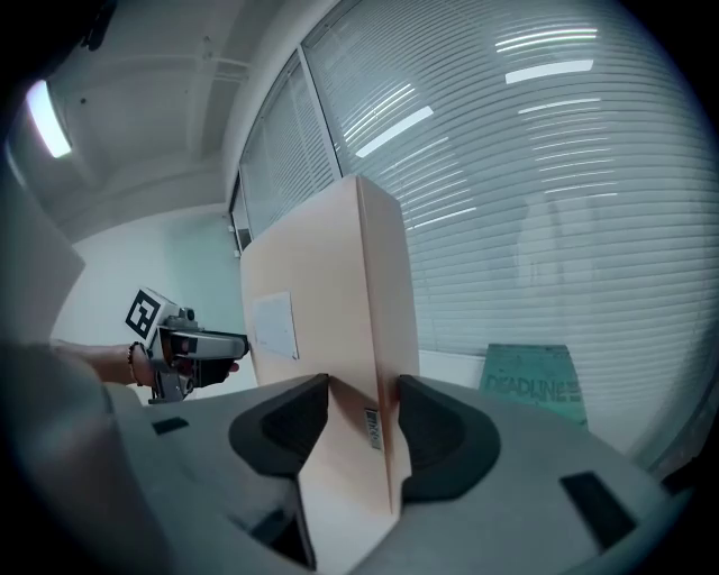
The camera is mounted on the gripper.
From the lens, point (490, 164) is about 9.3 in away.
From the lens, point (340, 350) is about 3.7 in away.
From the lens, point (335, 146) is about 17.9 in away.
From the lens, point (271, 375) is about 5.3 in away.
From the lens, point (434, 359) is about 15.3 in away.
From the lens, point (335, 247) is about 3.7 in away.
